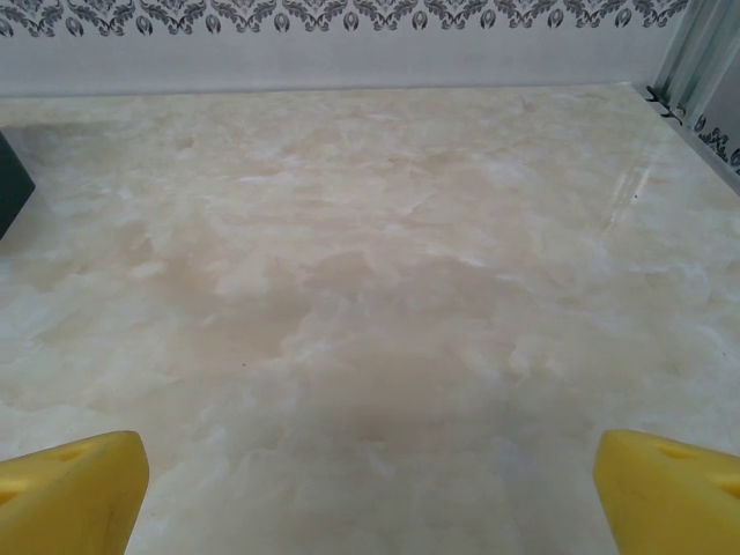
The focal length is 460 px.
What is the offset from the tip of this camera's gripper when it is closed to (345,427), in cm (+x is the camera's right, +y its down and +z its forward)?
(-1.1, 2.3, 9.0)

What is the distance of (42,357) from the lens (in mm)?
207

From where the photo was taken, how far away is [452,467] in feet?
0.564

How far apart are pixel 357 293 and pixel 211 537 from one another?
12.3 cm

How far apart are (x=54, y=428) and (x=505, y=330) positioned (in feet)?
0.654

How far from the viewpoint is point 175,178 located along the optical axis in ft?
0.997

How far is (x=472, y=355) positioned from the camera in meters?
0.207

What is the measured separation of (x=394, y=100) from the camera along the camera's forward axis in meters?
0.380

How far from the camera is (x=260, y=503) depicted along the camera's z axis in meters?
0.164

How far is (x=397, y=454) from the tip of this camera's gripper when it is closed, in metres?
0.089

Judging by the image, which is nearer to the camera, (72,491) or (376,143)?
(72,491)

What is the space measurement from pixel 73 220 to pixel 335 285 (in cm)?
17.2

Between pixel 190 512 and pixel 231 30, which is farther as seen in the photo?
pixel 231 30

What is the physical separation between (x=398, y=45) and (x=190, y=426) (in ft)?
1.203

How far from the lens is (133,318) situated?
22.2cm

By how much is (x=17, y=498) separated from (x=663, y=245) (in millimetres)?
293

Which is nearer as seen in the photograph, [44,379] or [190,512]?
[190,512]

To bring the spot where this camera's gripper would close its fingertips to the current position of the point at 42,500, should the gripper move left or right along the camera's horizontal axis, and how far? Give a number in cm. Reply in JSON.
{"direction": "left", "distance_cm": 4.9}

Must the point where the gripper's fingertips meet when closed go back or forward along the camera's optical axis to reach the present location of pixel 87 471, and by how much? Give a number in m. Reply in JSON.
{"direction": "back", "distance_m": 0.017}

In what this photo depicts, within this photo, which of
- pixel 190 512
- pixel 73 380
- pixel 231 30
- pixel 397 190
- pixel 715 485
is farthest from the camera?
pixel 231 30

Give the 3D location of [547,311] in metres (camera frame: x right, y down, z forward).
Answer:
(0.087, 0.014, 0.224)

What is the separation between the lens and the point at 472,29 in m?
0.401

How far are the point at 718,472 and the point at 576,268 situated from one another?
0.606 ft

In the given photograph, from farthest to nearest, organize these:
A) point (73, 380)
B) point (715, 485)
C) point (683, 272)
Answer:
point (683, 272) → point (73, 380) → point (715, 485)

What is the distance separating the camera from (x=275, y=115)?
36.3cm

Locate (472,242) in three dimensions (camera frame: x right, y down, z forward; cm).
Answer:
(5.8, -2.3, 25.9)

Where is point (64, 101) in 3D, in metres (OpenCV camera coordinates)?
(-0.261, -0.155, 0.384)
